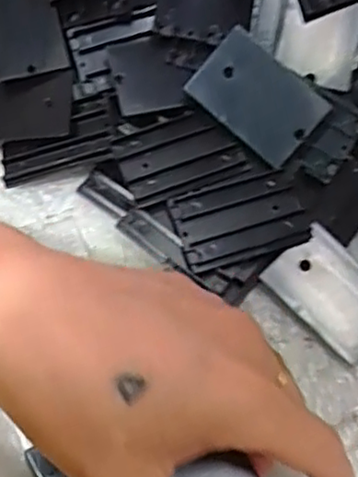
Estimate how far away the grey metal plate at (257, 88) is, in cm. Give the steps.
Edge pixels: (210, 55), (307, 139)
True size ≈ 5.7 cm
Apparent size = sqrt((307 - 210)^2 + (139 - 55)^2) = 128 px
Focal length ≈ 660 px
Depth = focal length * true size / apparent size = 660 * 5.7 / 128 = 29.4 cm
